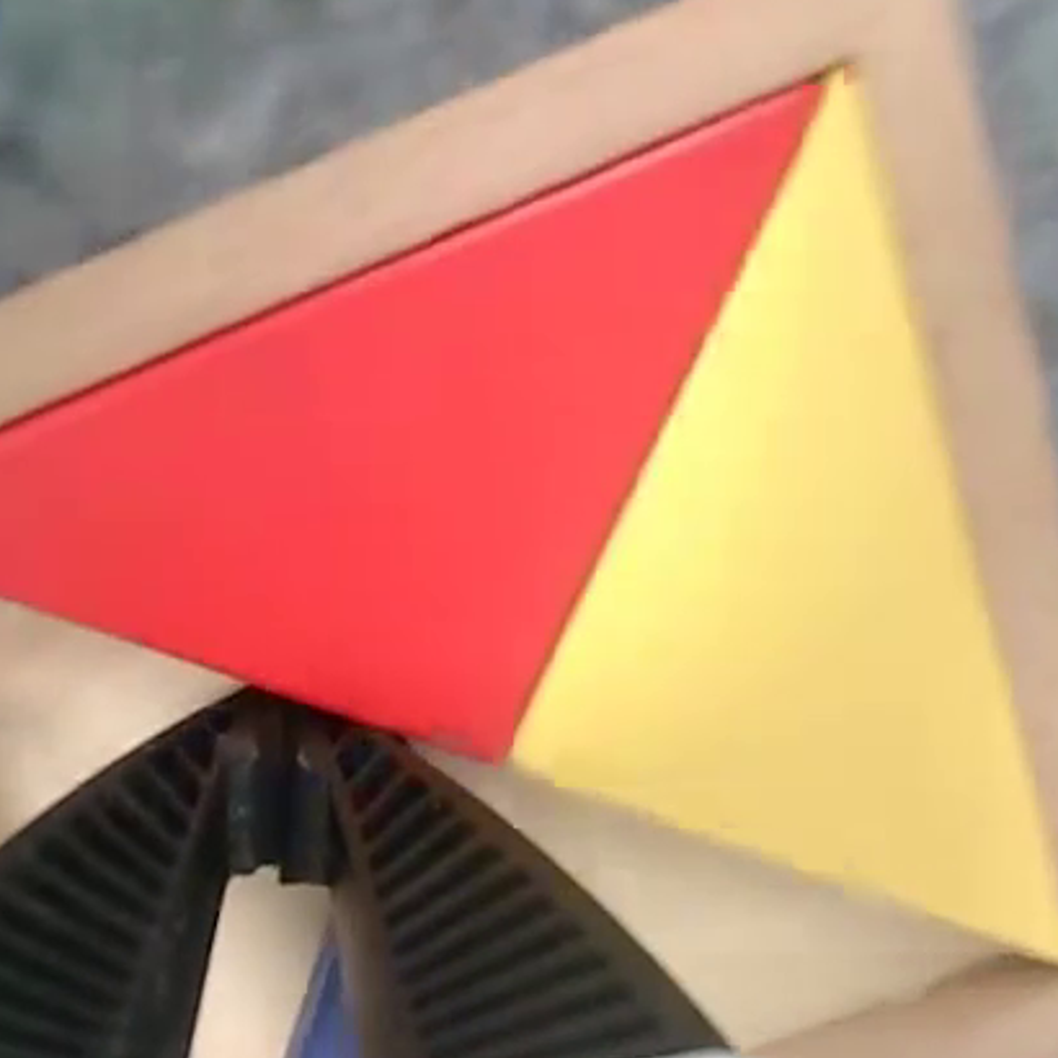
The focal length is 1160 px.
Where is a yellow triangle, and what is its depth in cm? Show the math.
Pixel: (775, 679)
Edge pixels: (576, 613), (961, 515)
Span in the image = sqrt((961 - 576)**2 + (613 - 515)**2) = 397 px
True span ~ 3.8 cm
Distance from the camera = focal length * true span / span in the image = 1160 * 3.8 / 397 = 11.1 cm
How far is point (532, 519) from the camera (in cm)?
10.8
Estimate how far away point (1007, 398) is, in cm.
10.8
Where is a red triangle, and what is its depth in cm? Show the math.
Pixel: (352, 501)
Edge pixels: (310, 294), (505, 749)
Span in the image = sqrt((505 - 310)**2 + (749 - 294)**2) = 495 px
True span ~ 4.7 cm
Distance from the camera = focal length * true span / span in the image = 1160 * 4.7 / 495 = 11.0 cm
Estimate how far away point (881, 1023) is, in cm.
13.4
